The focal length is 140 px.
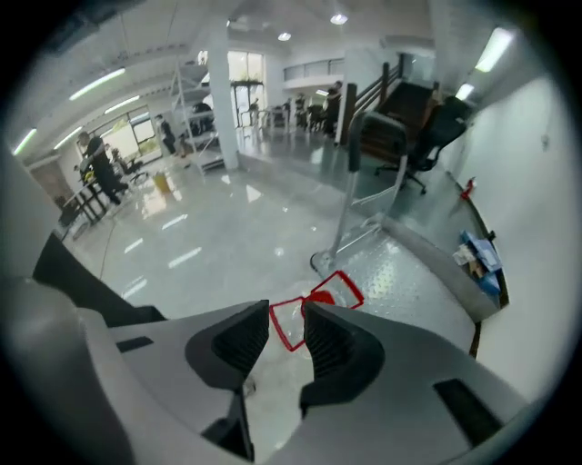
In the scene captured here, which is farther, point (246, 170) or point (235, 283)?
point (246, 170)

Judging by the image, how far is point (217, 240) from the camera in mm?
1038

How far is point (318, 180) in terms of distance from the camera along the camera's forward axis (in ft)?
3.979

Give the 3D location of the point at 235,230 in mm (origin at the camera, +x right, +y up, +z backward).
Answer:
(-458, 34, -1120)

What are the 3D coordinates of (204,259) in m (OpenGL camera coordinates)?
(-0.626, -0.186, -0.912)

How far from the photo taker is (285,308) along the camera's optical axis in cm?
70.8

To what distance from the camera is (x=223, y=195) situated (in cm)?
151.8

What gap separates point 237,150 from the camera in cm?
201.9

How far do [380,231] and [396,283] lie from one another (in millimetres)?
397

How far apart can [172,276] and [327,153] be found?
8.138 ft

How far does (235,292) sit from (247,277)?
12.4 centimetres

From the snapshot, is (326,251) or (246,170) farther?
(246,170)

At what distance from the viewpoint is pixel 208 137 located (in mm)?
1978

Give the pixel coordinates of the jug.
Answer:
(321,296)

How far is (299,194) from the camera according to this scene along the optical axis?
1.458m

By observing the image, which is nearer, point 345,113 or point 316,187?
point 316,187

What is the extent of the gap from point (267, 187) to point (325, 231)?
3.050 ft

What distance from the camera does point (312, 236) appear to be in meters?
1.070
